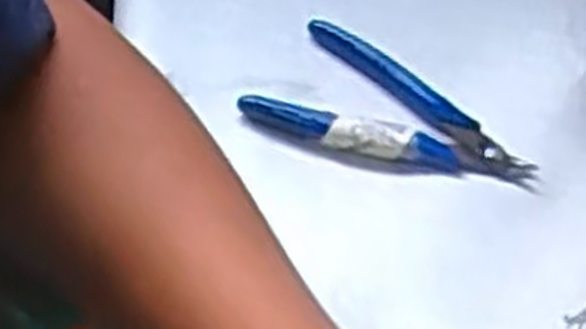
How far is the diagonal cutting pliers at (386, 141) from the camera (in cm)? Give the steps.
Opposite edges: (237, 103), (535, 177)
Actual size across the line of sight ≈ 13.6 cm
Size in pixels = √((535 - 237)² + (177 - 103)²) = 307 px
Focal length ≈ 1110 px
Distance from the camera = focal length × actual size / size in pixels = 1110 × 13.6 / 307 = 49.2 cm
